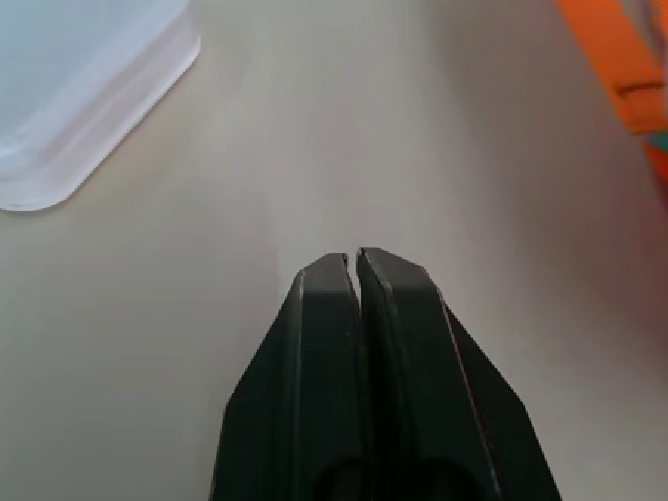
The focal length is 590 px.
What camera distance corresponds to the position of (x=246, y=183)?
0.488 ft

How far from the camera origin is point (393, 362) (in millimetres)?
65

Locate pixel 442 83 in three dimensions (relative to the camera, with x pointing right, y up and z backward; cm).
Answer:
(3.2, 4.9, -17.2)

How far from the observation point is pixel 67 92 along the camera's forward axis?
121mm

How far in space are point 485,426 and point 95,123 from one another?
111 mm

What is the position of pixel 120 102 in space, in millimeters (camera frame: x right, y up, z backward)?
(-51, 36, -138)

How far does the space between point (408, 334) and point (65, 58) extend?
10.2cm

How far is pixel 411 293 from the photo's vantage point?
7.4 cm

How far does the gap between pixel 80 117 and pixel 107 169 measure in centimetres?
2.3

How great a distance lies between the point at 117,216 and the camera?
0.464ft

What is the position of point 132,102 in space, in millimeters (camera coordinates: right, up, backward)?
(-50, 37, -143)

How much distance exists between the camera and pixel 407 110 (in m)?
0.17

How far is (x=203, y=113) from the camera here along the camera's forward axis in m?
0.16

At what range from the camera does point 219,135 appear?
6.11 inches

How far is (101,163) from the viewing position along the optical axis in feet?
0.48
